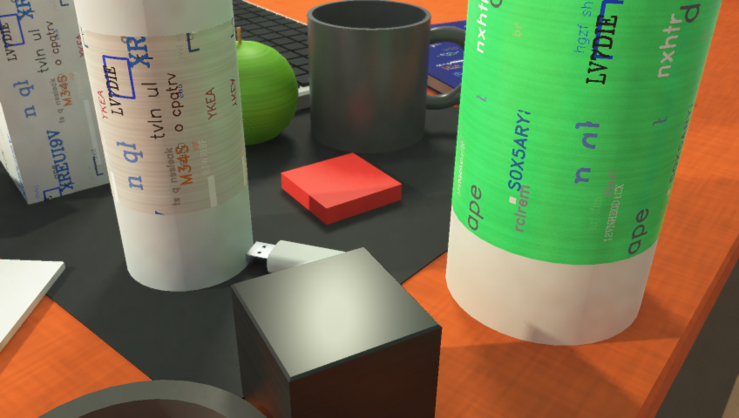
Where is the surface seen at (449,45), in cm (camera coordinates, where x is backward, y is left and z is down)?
(-60.3, -7.1, -14.6)

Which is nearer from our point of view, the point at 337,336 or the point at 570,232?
the point at 337,336

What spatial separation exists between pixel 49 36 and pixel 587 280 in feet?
0.925

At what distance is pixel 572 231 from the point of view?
0.250 m

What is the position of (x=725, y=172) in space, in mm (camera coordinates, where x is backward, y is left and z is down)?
(-416, -219, -22)

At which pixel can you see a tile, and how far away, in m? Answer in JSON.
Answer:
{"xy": [341, 187], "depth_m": 0.370}

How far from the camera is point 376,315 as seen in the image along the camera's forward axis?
0.690 feet

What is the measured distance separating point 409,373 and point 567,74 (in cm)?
11.0

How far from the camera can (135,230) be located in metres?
0.292

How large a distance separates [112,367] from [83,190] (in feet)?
0.509

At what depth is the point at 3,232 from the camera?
0.344 meters

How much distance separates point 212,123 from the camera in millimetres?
273

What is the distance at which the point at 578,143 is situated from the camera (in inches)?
9.15

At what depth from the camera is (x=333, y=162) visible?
1.304 ft

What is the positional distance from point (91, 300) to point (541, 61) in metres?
0.213

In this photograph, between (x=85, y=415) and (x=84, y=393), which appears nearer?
(x=85, y=415)

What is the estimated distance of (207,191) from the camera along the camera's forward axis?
0.285m

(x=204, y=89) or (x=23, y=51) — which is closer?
(x=204, y=89)
